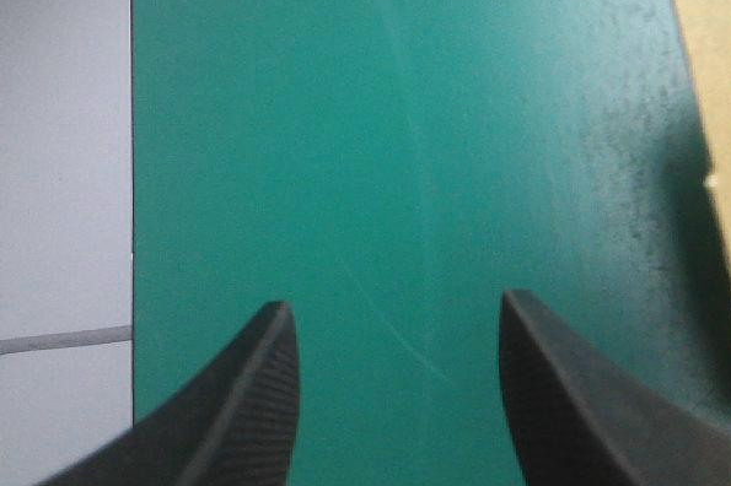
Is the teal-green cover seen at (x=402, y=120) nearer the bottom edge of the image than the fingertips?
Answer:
No.
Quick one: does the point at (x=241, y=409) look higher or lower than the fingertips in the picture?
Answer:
In the picture, the point at (x=241, y=409) appears lower than the fingertips.
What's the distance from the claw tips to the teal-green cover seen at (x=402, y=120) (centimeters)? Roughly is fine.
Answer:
Distance from the claw tips to the teal-green cover seen at (x=402, y=120) is estimated at 24 centimeters.
